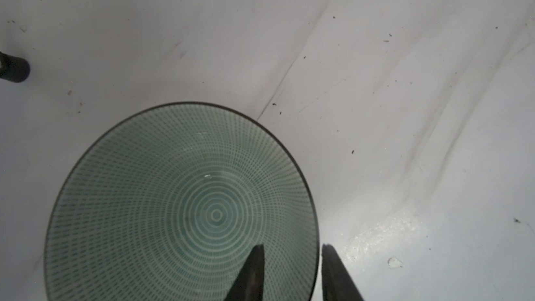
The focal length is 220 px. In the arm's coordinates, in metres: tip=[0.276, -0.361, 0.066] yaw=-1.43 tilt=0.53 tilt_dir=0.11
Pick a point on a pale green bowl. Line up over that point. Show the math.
Pale green bowl: pixel (187, 186)
Where the gripper would land: (289, 220)
Gap right in the image ≈ -0.062 m
Gap up in the image ≈ 0.024 m
Image right, in the arm's axes = (cos(yaw), sin(yaw)) = (cos(-1.43), sin(-1.43)) = (0.140, -0.990)
Image up, in the arm's axes = (-sin(yaw), cos(yaw)) = (0.990, 0.140)
Move = gap right × image right + gap up × image up = -0.062 × (0.140, -0.990) + 0.024 × (0.990, 0.140) = (0.015, 0.065) m
Target = tip + move = (0.276, -0.361) + (0.015, 0.065) = (0.291, -0.296) m
Length of the move = √(0.015² + 0.065²) = 0.067 m
Already lined up (within 0.02 m)? 0.067 ≥ 0.02, so no
